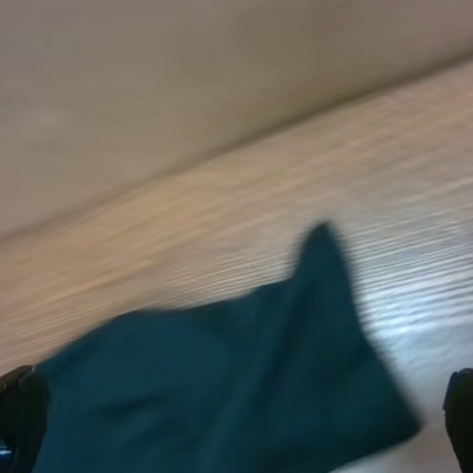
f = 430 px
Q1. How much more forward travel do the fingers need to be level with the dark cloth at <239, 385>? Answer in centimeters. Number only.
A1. 14

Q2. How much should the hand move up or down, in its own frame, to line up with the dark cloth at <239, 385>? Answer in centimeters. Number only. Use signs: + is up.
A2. -13

